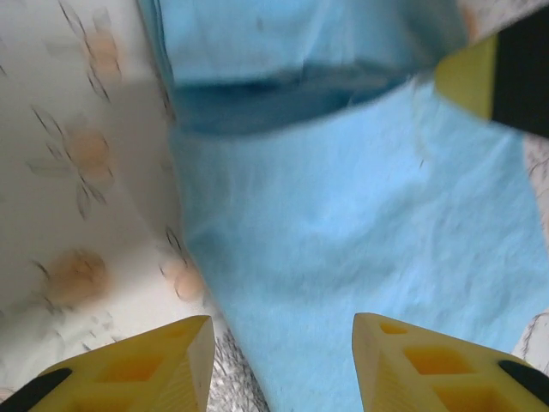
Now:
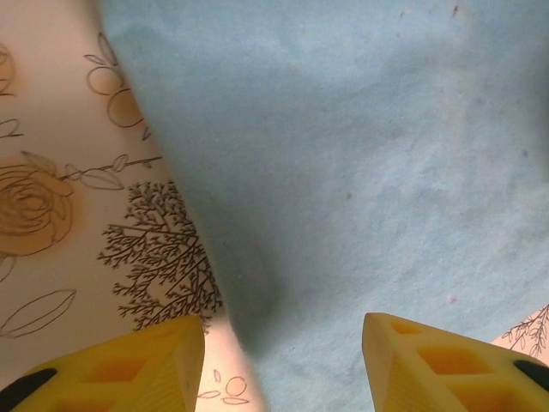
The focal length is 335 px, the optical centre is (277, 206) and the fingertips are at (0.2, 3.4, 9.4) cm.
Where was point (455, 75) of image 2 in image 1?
[425, 206]
